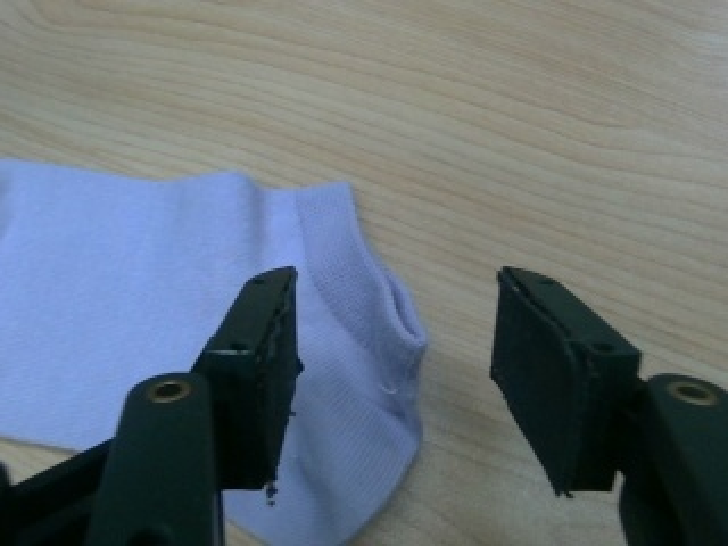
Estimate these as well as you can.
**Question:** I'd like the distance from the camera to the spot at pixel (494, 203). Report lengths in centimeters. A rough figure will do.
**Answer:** 15 centimetres

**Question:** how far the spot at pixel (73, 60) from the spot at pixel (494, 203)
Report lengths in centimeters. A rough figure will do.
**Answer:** 17 centimetres

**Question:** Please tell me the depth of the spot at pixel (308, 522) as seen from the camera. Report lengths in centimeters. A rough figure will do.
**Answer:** 11 centimetres

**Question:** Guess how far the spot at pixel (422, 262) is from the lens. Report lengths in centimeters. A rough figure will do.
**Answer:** 14 centimetres

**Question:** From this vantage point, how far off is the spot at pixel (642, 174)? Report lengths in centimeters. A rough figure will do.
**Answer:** 16 centimetres

